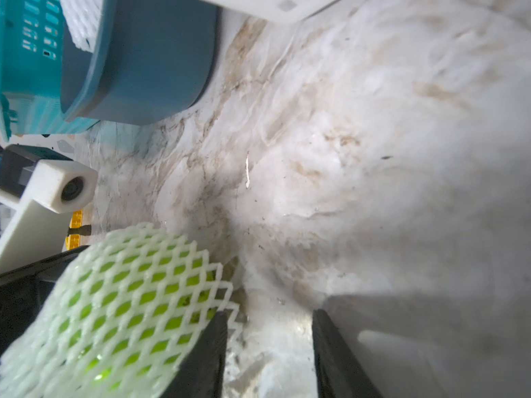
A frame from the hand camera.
What forward distance along the approach axis separates the fingertips from the white basket seen at [285, 6] (cm)? A rough figure will do. Answer in JSON. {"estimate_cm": 5}
sideways and vertical correction to aim the gripper at the white basket seen at [285, 6] (cm)? A rough figure will do. Answer in JSON. Positive means right and up. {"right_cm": 1, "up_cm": 11}
